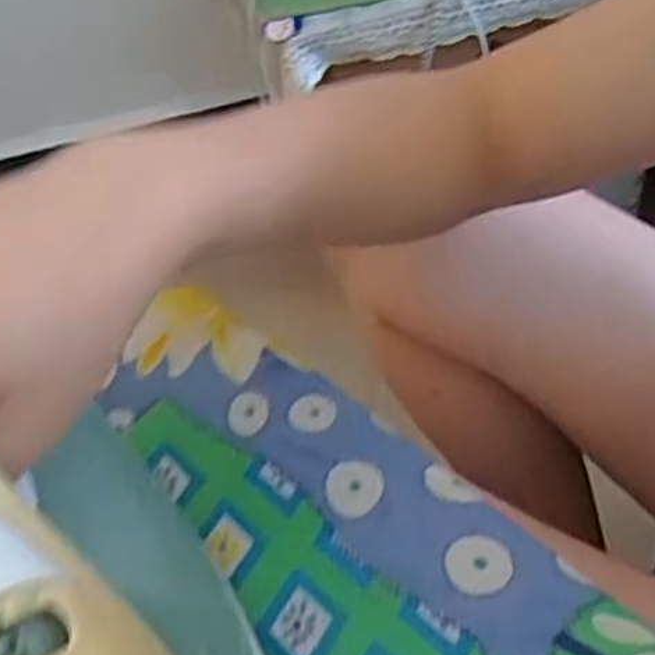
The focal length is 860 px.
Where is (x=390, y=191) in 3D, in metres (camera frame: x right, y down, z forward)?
(0.025, -0.053, 0.329)

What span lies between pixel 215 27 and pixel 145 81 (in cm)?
18.6

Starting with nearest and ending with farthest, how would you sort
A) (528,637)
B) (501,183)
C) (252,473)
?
(528,637)
(252,473)
(501,183)

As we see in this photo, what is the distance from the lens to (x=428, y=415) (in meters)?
0.524

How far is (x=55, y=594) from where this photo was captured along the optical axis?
169 mm

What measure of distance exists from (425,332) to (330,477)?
8.77 inches

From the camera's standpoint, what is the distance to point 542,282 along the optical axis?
49.6cm

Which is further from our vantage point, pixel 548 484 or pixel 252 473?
pixel 548 484

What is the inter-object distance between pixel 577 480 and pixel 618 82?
0.910 ft

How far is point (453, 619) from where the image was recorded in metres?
0.264

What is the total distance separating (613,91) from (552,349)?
0.216m

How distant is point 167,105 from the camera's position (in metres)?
1.167

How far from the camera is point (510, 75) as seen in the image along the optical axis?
31.8 cm

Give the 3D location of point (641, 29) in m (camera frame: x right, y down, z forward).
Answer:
(0.119, -0.112, 0.312)

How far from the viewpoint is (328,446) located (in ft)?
1.001

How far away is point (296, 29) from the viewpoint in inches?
27.49

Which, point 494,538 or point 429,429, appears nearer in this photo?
point 494,538

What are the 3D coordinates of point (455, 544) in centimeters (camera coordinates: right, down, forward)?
(4.0, 6.6, 27.8)

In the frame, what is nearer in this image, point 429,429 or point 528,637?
point 528,637

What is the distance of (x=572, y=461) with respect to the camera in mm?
529

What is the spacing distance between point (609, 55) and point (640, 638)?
0.202 m

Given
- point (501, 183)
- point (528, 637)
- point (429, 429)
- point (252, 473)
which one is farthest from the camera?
point (429, 429)

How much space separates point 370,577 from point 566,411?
0.283 m
